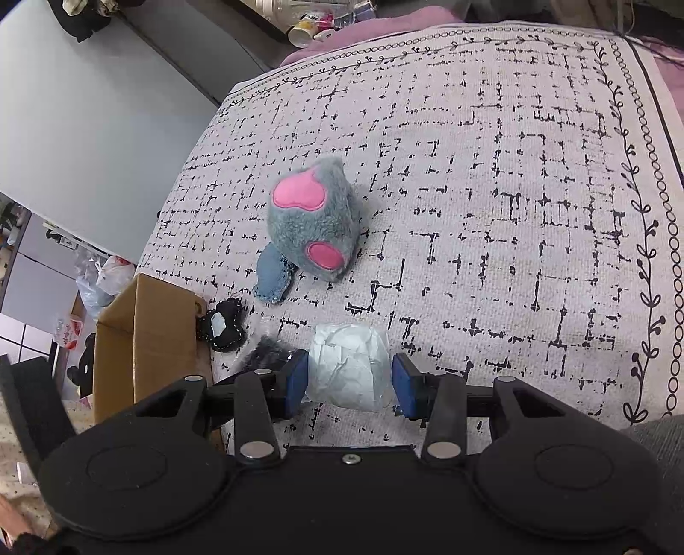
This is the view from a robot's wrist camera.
- Based on this photo, what's the distance between the surface at column 478, row 87 and the surface at column 524, row 219?
- 16.2 cm.
- Find the distance between the surface at column 478, row 87 and the camera.
- 26.1 cm.
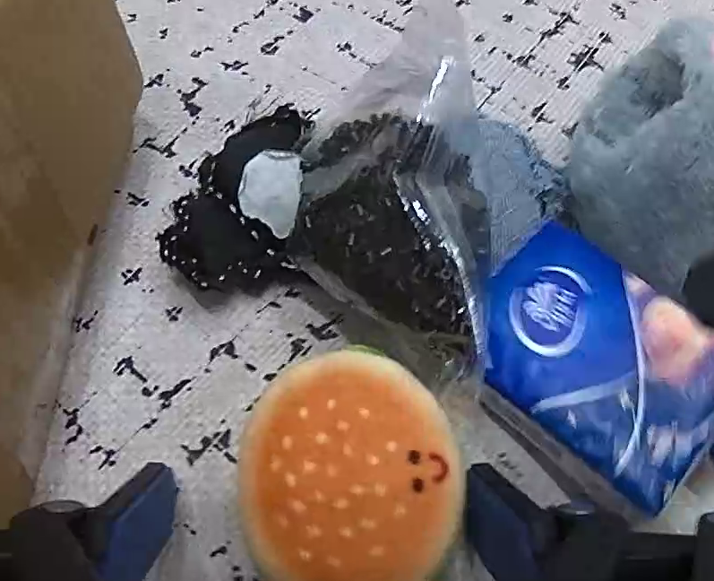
- Based on this photo, what's the distance between the surface at column 161, row 386 and the surface at column 314, row 374?
- 5.5 cm.
- Find the distance between the surface at column 407, row 524 and the camera.
- 12.5 cm.
